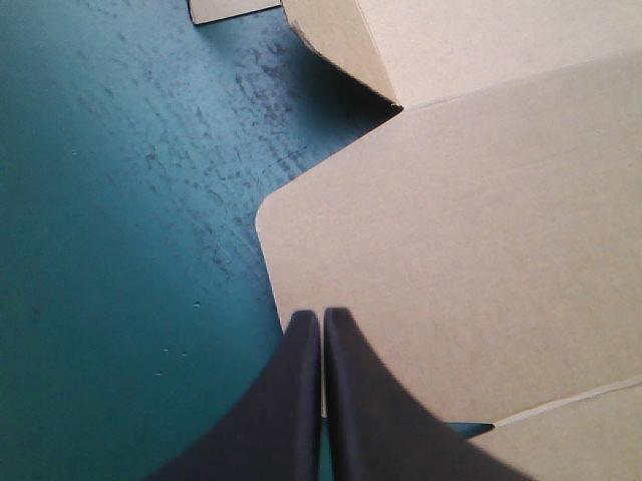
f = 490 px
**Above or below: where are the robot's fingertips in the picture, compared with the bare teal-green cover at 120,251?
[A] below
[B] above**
A

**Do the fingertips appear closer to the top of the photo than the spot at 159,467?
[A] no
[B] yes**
B

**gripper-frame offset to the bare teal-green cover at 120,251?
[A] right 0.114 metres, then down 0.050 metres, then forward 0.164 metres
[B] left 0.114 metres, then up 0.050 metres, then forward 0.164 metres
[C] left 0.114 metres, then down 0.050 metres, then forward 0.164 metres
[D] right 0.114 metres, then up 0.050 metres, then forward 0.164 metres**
C

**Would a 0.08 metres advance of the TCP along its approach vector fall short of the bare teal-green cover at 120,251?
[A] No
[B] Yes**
B

